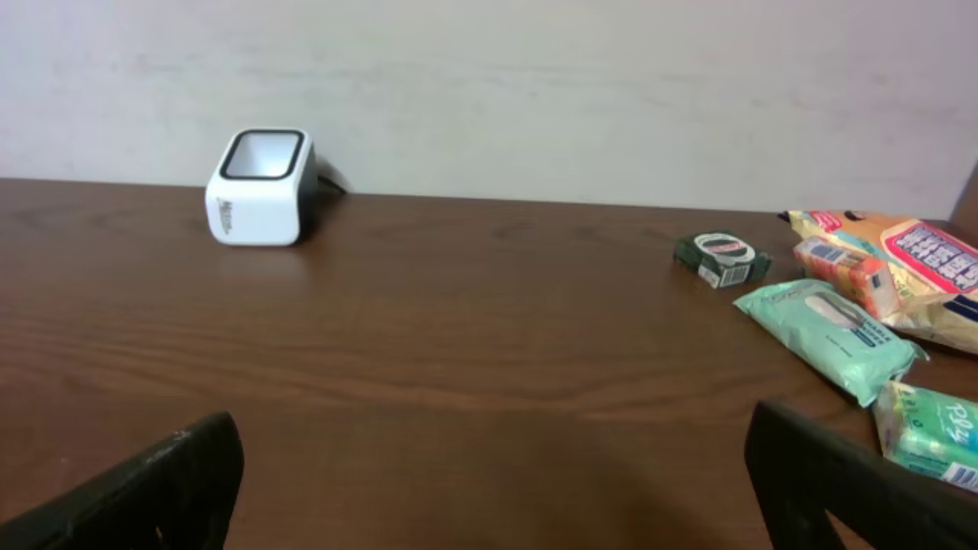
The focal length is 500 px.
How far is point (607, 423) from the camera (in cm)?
31.2
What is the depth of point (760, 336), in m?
0.391
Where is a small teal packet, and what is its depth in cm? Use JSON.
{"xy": [813, 320], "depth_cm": 37.5}
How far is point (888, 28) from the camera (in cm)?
51.9
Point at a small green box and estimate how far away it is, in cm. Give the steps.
Location: (714, 252)
Edges: (685, 238), (757, 280)
Size in the image = √((757 − 685)² + (280 − 238)²) = 83 px
Actual size ≈ 7.6 cm
Distance from the camera = focal length × actual size ÷ size in the image = 500 × 7.6 ÷ 83 = 45.8 cm
